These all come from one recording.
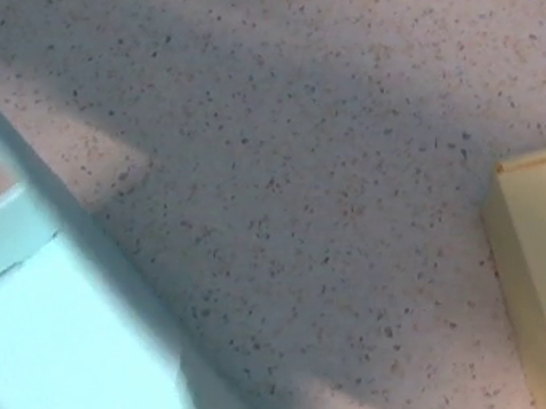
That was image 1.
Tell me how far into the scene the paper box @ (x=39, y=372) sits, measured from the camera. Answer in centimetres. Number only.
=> 29.1
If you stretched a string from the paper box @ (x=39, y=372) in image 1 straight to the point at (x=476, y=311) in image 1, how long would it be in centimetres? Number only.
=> 19.7
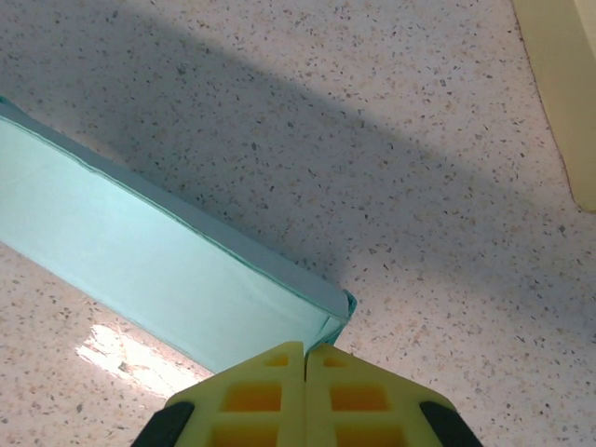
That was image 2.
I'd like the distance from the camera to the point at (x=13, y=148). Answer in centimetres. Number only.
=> 13.1
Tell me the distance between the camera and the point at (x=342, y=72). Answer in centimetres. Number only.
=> 23.1
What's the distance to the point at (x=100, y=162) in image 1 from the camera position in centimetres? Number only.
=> 33.6
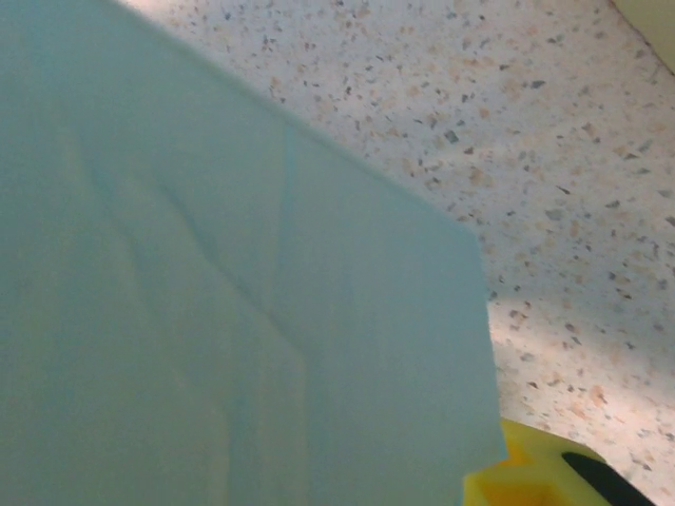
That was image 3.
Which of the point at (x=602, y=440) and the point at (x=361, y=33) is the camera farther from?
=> point at (x=361, y=33)
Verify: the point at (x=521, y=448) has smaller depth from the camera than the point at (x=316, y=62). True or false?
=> true
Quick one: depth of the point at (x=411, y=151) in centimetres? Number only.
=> 14.2
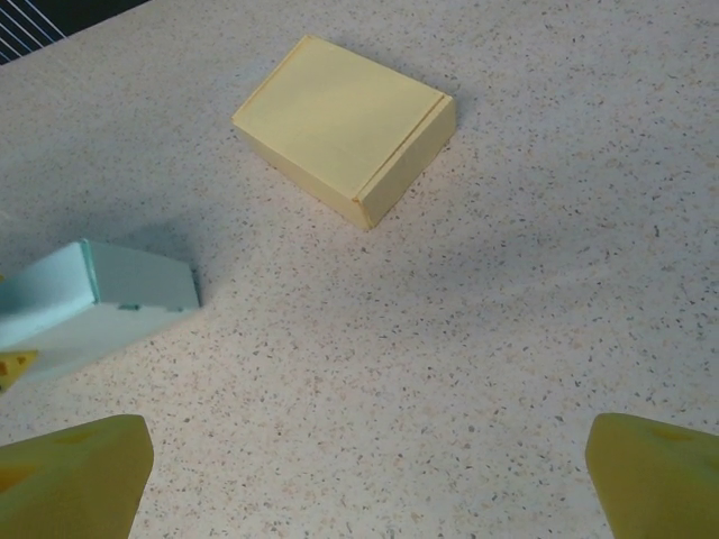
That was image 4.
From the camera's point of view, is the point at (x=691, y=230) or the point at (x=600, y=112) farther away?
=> point at (x=600, y=112)
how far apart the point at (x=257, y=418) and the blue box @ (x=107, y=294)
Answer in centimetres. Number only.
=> 12.8
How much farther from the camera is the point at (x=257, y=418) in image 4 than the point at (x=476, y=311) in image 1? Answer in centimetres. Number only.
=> 4.1
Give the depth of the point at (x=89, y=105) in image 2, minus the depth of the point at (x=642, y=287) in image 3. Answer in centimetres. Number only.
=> 13.1
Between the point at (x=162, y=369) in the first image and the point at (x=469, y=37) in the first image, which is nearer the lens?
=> point at (x=162, y=369) in the first image
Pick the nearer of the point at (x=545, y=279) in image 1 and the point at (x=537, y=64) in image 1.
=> point at (x=545, y=279) in image 1
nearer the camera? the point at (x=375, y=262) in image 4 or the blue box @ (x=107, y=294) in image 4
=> blue box @ (x=107, y=294) in image 4
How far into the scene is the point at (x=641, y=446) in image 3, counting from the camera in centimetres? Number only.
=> 10.9
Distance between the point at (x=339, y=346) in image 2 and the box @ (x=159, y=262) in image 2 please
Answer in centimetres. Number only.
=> 12.6
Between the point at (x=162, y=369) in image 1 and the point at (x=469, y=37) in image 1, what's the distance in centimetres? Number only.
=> 22.7
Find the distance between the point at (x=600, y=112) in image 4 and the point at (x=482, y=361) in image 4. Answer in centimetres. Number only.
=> 19.9
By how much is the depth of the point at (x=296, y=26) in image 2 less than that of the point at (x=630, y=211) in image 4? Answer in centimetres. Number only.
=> 4.6
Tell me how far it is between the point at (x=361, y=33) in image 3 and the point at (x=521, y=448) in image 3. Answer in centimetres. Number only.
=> 14.4
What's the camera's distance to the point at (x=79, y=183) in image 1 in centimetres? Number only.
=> 33.3
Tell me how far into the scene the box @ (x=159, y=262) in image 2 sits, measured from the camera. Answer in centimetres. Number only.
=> 12.8
